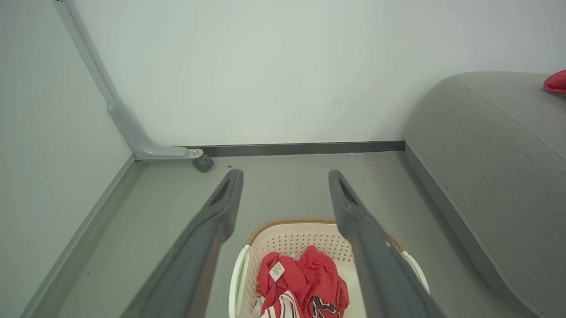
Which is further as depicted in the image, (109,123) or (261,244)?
(109,123)

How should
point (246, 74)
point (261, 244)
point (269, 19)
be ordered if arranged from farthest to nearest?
point (246, 74), point (269, 19), point (261, 244)

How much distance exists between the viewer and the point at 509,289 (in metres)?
0.37

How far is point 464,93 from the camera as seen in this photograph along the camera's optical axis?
49.3 centimetres

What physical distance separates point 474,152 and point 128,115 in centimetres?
90.5

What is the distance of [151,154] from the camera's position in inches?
25.16

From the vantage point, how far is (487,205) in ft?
1.36

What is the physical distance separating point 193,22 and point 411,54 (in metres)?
0.56

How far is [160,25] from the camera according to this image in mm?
475

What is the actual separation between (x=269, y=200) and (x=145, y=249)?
1.109 ft

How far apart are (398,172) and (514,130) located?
1.179ft

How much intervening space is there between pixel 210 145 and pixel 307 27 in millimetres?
456

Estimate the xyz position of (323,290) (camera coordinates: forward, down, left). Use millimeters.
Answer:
(404, 238, -74)

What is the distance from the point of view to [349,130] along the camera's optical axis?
72.3 cm

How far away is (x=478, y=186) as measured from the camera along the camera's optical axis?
1.431 feet

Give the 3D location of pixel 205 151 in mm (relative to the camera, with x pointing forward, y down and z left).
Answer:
(730, -55, 273)

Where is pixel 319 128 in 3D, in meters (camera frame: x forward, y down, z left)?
(0.708, -0.131, -0.117)

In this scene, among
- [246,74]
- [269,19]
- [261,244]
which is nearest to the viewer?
[261,244]

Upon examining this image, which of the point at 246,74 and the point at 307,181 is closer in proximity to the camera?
the point at 246,74

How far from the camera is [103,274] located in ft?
1.50

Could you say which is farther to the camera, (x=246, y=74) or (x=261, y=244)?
(x=246, y=74)

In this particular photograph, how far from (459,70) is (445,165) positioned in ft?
1.00

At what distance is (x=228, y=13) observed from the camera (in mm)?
472
